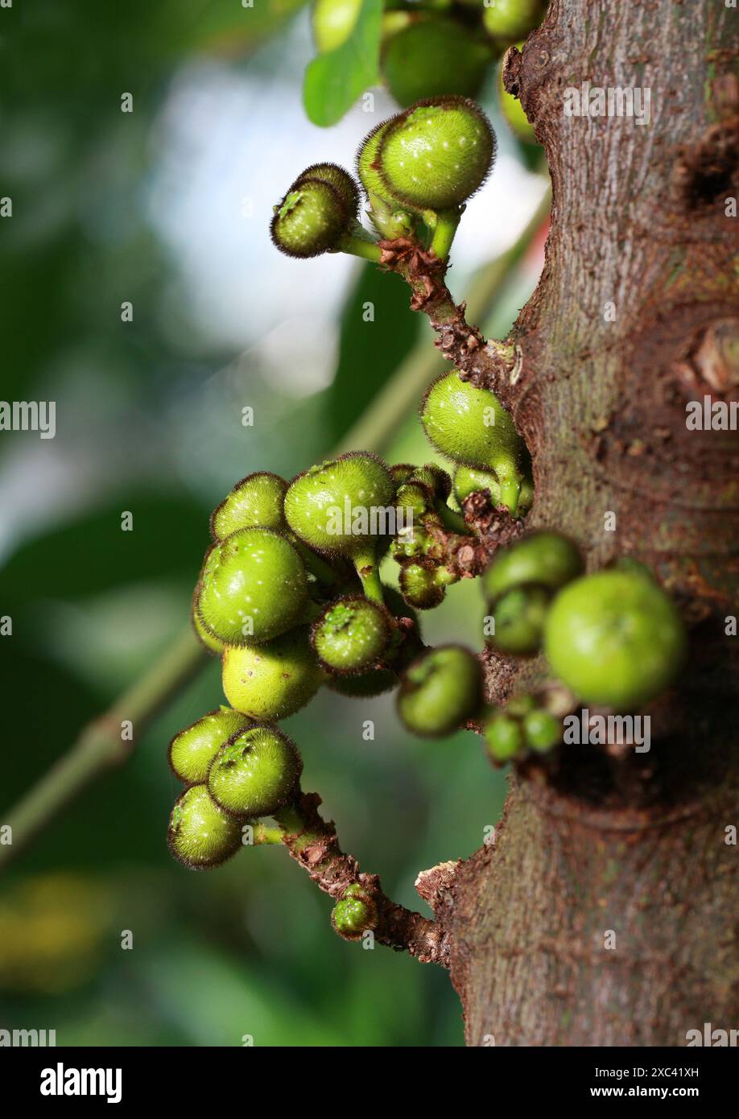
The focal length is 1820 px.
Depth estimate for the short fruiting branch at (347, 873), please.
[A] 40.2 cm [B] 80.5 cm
[A]
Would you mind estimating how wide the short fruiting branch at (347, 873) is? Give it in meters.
0.008 m
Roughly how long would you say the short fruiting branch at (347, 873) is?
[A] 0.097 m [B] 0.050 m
[B]
